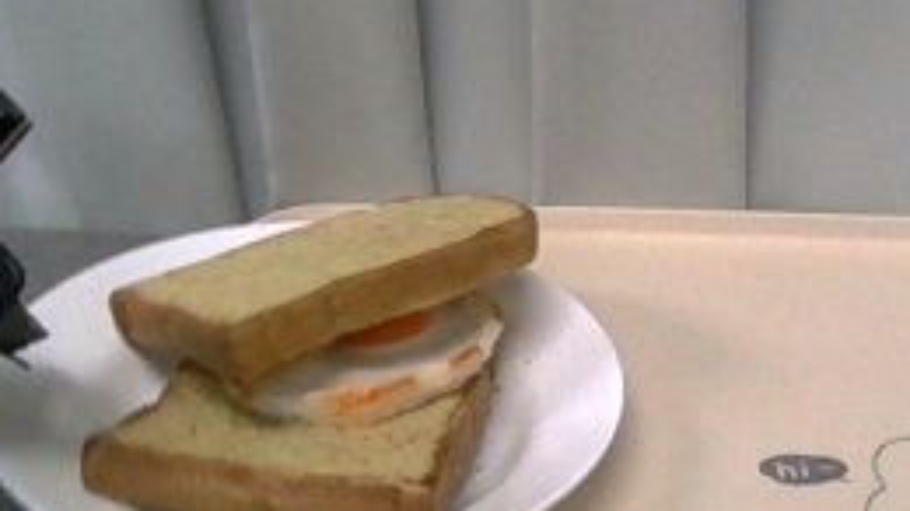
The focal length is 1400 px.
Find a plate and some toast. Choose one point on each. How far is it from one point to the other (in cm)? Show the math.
Plate: pixel (40, 400), depth ≈ 51.7 cm
Toast: pixel (281, 295), depth ≈ 49.3 cm
Gap across the image ≈ 10.4 cm
Depth gap = 51.7 - 49.3 = 2.4 cm
Straight-line distance = √(gap across the image² + depth gap²) = √(10.4² + 2.4²) = 10.7 cm
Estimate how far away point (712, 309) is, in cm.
61.1
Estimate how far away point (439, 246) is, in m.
0.52
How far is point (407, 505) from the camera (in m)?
0.45
